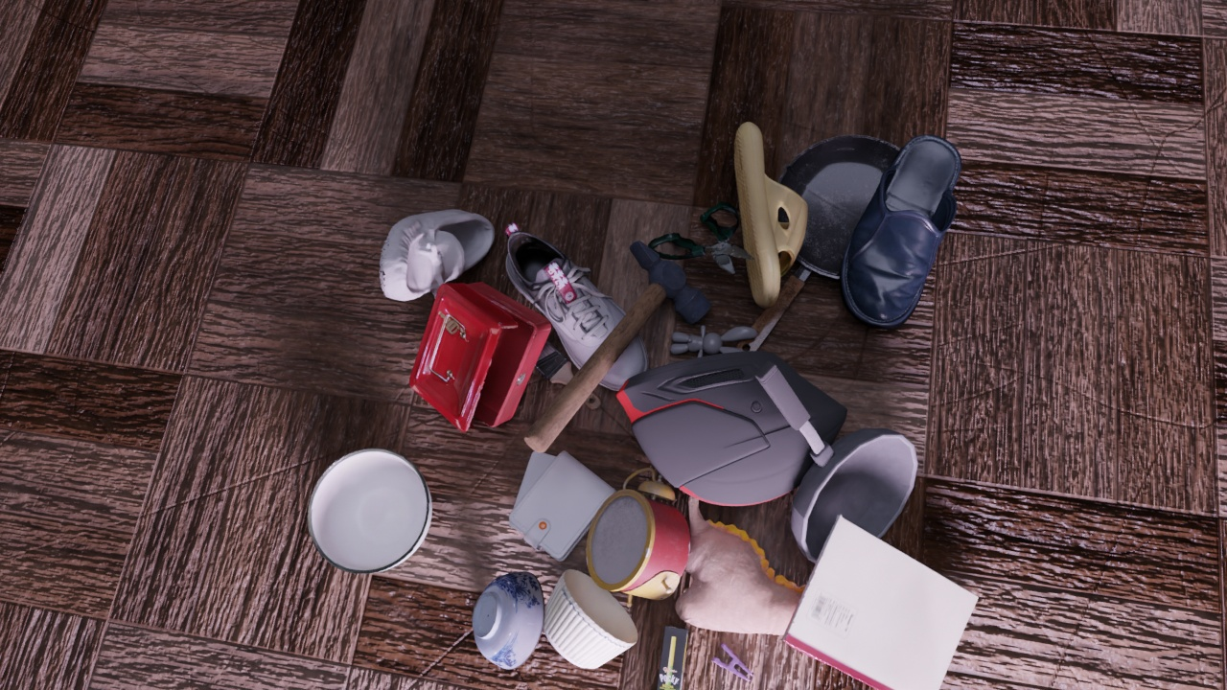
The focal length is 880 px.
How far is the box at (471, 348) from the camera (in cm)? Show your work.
Edges: (505, 294), (448, 421)
Real size across the line of sight ≈ 17.6 cm
Size in the image = √((505 - 448)² + (421 - 294)²) = 139 px
Depth = focal length × real size / size in the image = 880 × 17.6 / 139 = 111.4 cm
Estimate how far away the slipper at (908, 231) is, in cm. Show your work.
Edges: (943, 138), (864, 323)
Real size across the line of sight ≈ 25.0 cm
Size in the image = √((943 - 864)² + (323 - 138)²) = 201 px
Depth = focal length × real size / size in the image = 880 × 25.0 / 201 = 109.5 cm
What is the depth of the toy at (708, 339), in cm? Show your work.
Edges: (671, 336), (757, 336)
Real size across the line of sight ≈ 11.1 cm
Size in the image = 757 - 671 = 86 px
Depth = focal length × real size / size in the image = 880 × 11.1 / 86 = 113.6 cm
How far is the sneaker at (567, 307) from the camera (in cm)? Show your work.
Edges: (509, 224), (626, 381)
Real size across the line of sight ≈ 25.2 cm
Size in the image = √((626 - 509)² + (381 - 224)²) = 196 px
Depth = focal length × real size / size in the image = 880 × 25.2 / 196 = 113.1 cm
